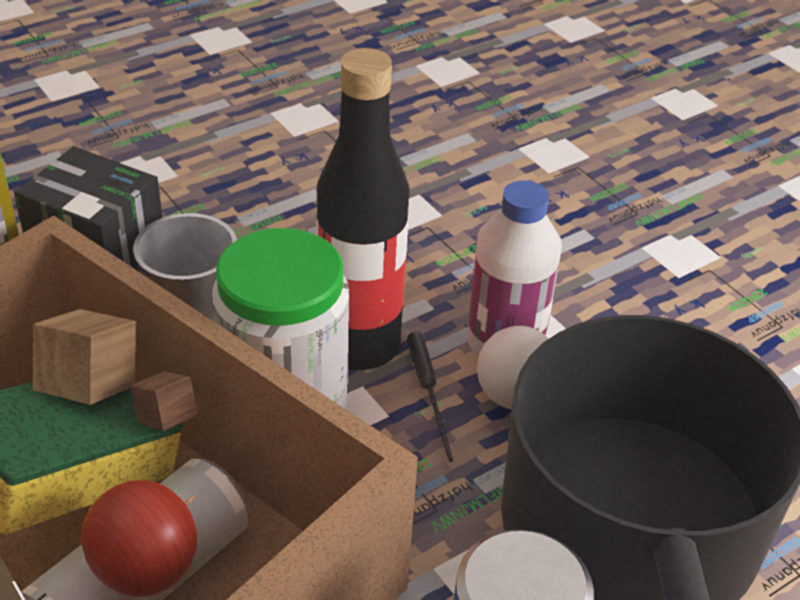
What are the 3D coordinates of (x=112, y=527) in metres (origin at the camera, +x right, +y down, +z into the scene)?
(-0.145, 0.115, 0.600)

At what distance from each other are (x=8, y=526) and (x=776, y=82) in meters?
0.835

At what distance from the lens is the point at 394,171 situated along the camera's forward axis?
74.4 centimetres

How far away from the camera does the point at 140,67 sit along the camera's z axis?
1117 millimetres

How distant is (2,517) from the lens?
0.626m

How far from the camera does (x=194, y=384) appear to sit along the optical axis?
725mm

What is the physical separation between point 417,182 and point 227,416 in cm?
35.2

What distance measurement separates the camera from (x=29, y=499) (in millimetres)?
630

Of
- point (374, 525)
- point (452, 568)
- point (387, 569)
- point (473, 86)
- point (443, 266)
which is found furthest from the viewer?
point (473, 86)

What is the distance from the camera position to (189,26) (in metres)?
1.176

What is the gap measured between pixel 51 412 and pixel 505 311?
0.308 metres

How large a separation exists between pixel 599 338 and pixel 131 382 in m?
0.291

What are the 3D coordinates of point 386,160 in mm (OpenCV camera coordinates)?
(-8, -86, 737)

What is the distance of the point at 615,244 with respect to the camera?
3.124 ft

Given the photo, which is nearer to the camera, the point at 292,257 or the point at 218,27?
the point at 292,257

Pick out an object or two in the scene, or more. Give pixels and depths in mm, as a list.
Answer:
- sponge (72, 453): 645 mm
- cube (164, 400): 667 mm

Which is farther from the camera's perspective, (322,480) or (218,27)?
(218,27)

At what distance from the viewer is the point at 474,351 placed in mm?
855
